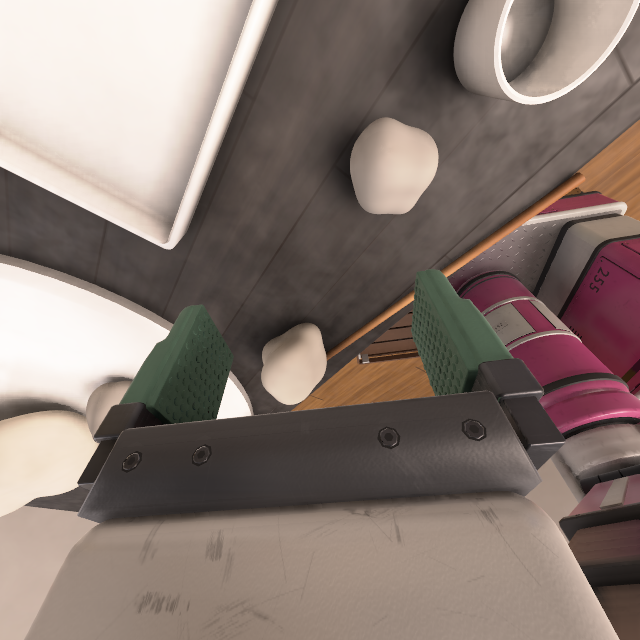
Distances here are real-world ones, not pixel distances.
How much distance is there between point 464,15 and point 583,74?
96 mm

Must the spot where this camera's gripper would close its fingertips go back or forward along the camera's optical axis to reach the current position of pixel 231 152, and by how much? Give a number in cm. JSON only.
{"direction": "forward", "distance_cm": 13.6}

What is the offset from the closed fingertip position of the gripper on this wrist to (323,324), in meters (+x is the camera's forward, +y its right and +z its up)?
(0.294, 0.009, -0.007)

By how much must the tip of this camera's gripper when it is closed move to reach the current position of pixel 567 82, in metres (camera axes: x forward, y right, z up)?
(0.053, 0.172, 0.161)

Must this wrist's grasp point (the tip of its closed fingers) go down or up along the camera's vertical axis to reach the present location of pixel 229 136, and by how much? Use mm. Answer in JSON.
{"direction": "up", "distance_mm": 175}

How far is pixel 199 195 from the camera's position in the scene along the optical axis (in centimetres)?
28.0

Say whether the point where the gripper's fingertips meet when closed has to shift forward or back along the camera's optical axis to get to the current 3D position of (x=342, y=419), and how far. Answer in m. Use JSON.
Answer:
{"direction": "back", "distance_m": 0.068}

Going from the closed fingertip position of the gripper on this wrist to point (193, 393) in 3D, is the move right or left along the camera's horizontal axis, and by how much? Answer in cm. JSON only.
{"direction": "left", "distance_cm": 4.7}

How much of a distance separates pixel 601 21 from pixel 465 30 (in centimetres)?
8.1

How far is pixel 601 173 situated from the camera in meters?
0.969

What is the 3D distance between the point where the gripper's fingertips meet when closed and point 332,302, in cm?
26.7

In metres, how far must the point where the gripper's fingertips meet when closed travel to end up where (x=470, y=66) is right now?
0.233

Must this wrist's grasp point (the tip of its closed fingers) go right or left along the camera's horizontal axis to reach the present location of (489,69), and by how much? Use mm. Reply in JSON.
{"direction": "right", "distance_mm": 117}

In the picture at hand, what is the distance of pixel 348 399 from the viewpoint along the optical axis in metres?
1.927

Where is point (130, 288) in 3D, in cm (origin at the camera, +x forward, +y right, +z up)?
(37.3, -26.1, 4.3)

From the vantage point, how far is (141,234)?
0.275 meters

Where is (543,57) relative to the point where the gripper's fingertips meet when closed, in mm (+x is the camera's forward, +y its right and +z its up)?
(83, 180, 207)

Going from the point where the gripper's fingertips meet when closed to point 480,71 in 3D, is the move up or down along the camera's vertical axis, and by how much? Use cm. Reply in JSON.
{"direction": "up", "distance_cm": 17.7}

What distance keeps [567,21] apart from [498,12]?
8.7cm

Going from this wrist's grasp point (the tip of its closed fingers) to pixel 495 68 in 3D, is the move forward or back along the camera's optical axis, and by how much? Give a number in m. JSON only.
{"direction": "forward", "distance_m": 0.044}
